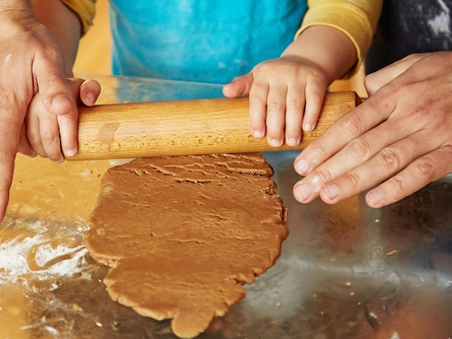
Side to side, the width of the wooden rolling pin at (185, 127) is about 1.7 in.
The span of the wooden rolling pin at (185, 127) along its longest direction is 8.9 in.
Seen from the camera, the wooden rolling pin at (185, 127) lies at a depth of 31.2 in.
